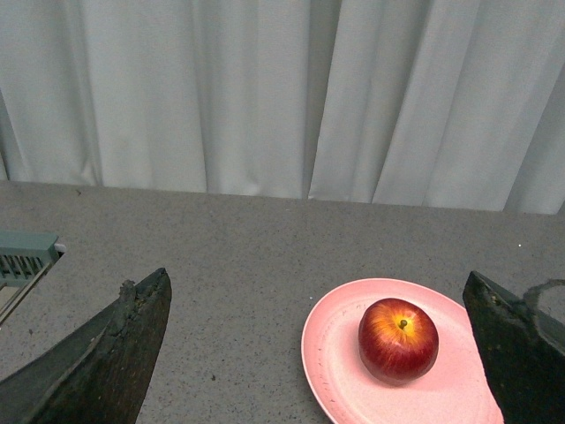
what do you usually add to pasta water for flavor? Salt
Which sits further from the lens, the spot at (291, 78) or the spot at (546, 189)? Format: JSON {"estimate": "spot at (546, 189)"}
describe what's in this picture A dark red apple-like fruit sits on a pink plate on a dark grey surface, with a pale curtain behind, a grey-green slotted object at the left edge and two dark gripper fingers in front.
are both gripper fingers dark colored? Yes, both fingers are black or very dark.
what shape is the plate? The plate is round.
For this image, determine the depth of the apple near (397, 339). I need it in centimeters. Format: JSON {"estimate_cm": 33.8}
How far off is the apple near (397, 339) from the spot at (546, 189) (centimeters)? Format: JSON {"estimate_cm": 56.9}
